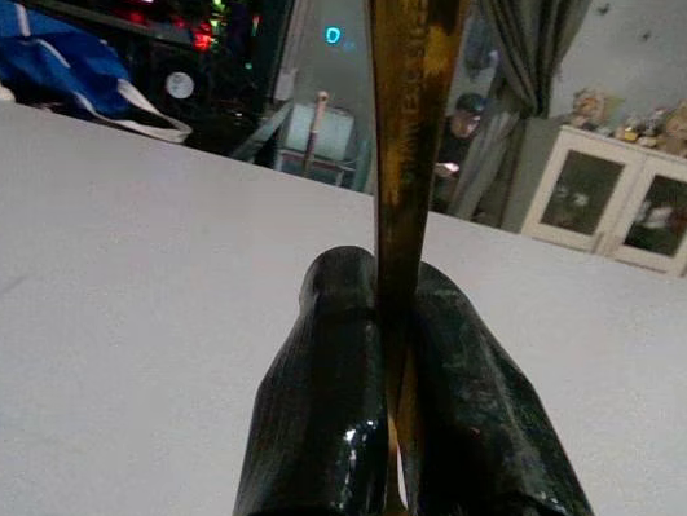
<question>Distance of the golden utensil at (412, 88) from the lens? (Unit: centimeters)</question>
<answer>6.0 centimeters</answer>
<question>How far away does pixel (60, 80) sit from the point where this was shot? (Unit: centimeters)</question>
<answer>80.1 centimeters</answer>
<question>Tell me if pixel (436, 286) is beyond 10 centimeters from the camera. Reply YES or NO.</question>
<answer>NO</answer>
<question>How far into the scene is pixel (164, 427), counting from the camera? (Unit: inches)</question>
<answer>9.0 inches</answer>
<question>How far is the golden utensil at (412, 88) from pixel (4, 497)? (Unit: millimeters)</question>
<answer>201 millimeters</answer>
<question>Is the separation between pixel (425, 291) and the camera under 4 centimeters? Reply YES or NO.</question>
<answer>NO</answer>
